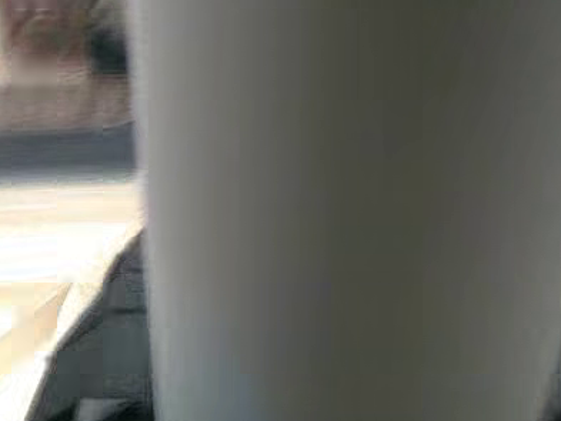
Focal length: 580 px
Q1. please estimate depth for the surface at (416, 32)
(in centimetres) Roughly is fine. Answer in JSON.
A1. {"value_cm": 5}

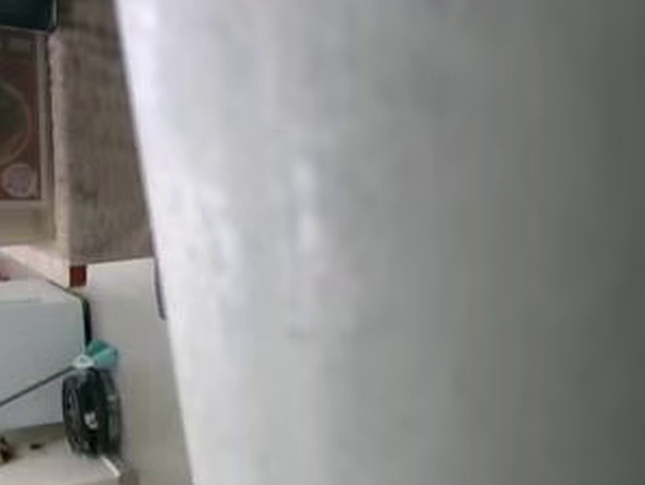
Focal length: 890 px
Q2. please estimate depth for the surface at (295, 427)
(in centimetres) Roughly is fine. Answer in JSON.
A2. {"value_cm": 5}

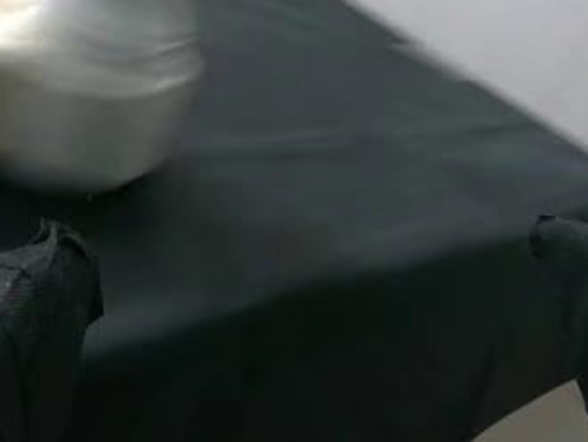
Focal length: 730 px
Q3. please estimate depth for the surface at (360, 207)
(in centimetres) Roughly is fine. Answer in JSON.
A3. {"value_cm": 32}

